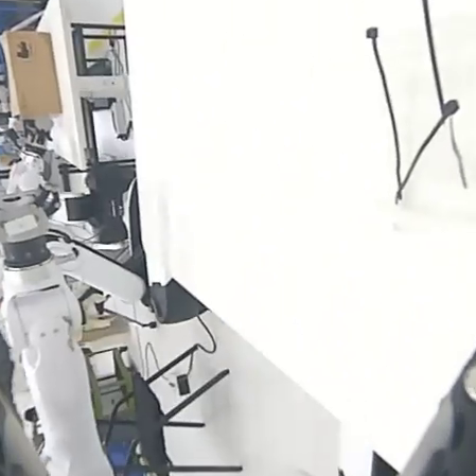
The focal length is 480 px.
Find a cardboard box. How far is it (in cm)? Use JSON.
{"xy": [33, 86], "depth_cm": 166.1}
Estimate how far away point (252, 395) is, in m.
2.291
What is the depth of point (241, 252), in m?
0.506
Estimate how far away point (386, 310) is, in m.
0.315
